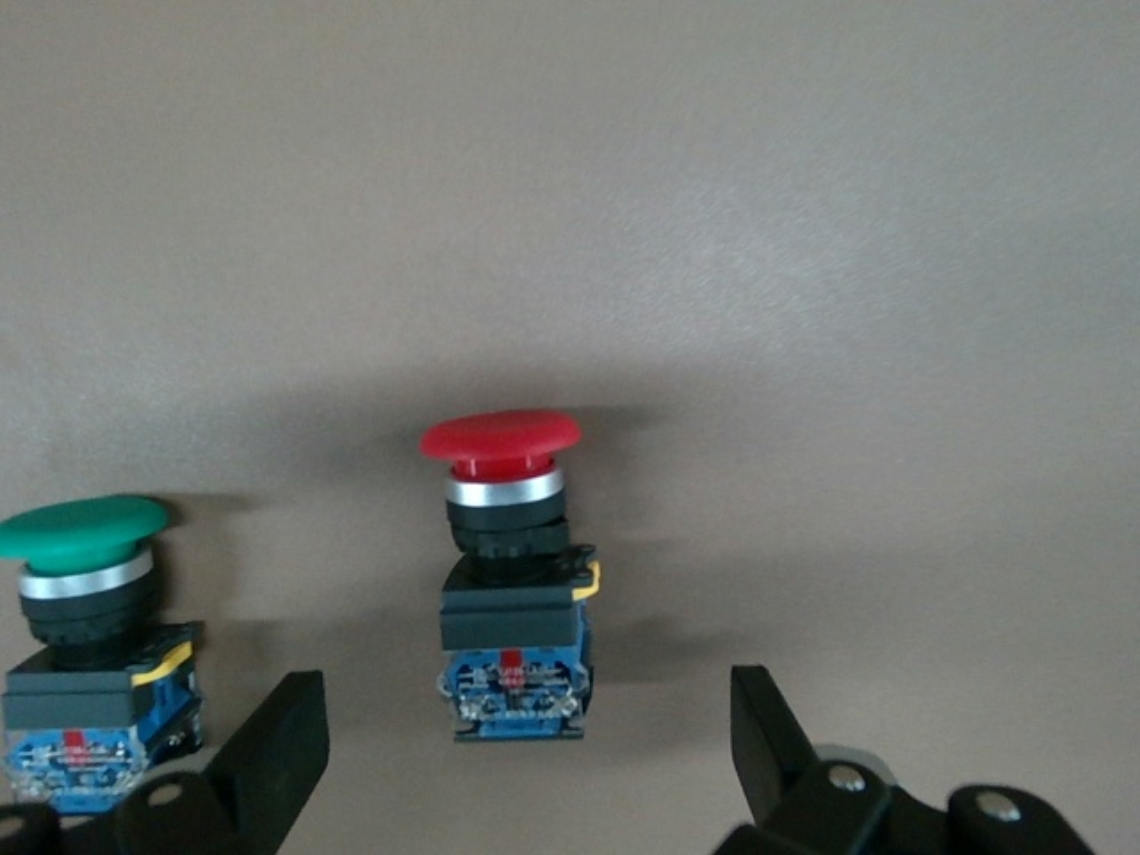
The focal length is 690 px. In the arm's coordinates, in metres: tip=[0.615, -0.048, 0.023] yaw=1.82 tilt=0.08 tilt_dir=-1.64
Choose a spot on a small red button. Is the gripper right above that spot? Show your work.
Small red button: pixel (503, 574)
Spot straight below the gripper: (533, 666)
Gap right in the picture ≈ -0.008 m
Gap up in the picture ≈ 0.023 m
Picture right, in the arm's axes = (cos(yaw), sin(yaw)) = (cos(1.82), sin(1.82)) = (-0.247, 0.969)
Picture up, in the arm's axes = (-sin(yaw), cos(yaw)) = (-0.969, -0.247)
Move = gap right × picture right + gap up × picture up = -0.008 × (-0.247, 0.969) + 0.023 × (-0.969, -0.247) = (-0.020, -0.013) m
New position = tip + move = (0.615, -0.048) + (-0.020, -0.013) = (0.595, -0.061) m
Length of the move = √((-0.020)² + (-0.013)²) = 0.024 m
Lined up (within 0.02 m)? 0.024 ≥ 0.02, so no
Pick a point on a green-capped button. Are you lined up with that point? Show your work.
Green-capped button: pixel (82, 640)
Spot straight below the gripper: (533, 666)
Gap right in the picture ≈ -0.117 m
Gap up in the picture ≈ 0.006 m
Picture right, in the arm's axes = (cos(yaw), sin(yaw)) = (cos(1.82), sin(1.82)) = (-0.247, 0.969)
Picture up, in the arm's axes = (-sin(yaw), cos(yaw)) = (-0.969, -0.247)
Move = gap right × picture right + gap up × picture up = -0.117 × (-0.247, 0.969) + 0.006 × (-0.969, -0.247) = (0.023, -0.115) m
New position = tip + move = (0.615, -0.048) + (0.023, -0.115) = (0.638, -0.163) m
Length of the move = √(0.023² + (-0.115)²) = 0.117 m
Lined up (within 0.02 m)? 0.117 ≥ 0.02, so no
